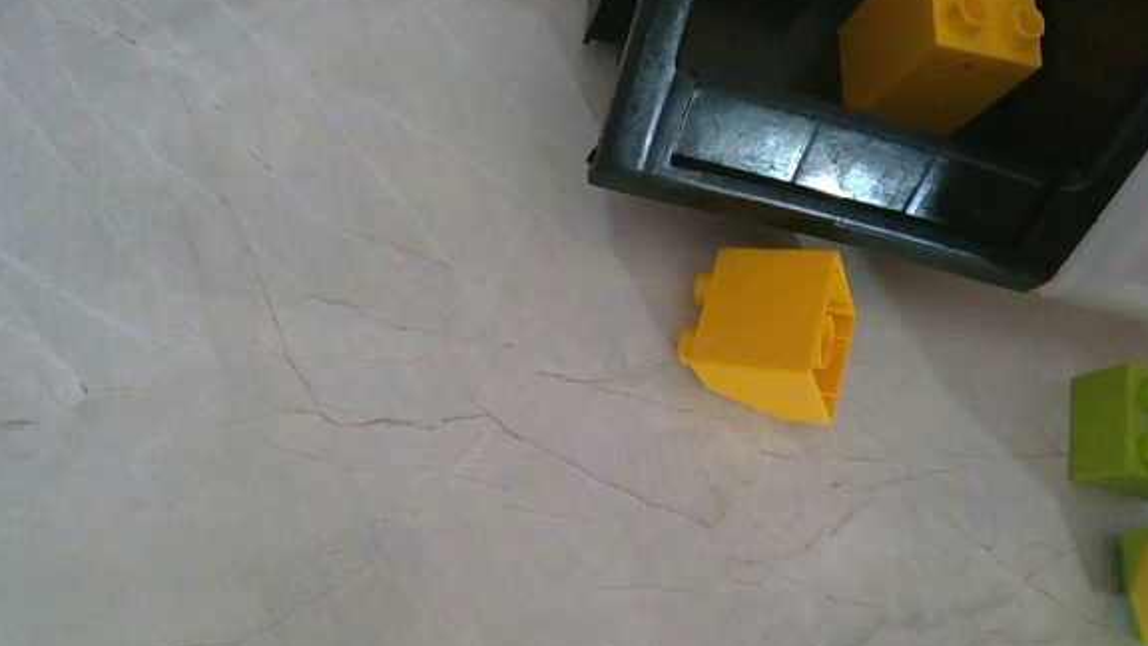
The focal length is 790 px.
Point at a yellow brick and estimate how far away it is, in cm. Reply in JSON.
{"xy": [772, 335], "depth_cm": 17.6}
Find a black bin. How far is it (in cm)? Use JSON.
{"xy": [838, 164], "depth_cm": 17.3}
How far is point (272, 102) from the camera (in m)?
0.178
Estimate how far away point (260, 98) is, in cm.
17.8
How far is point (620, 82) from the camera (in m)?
0.156
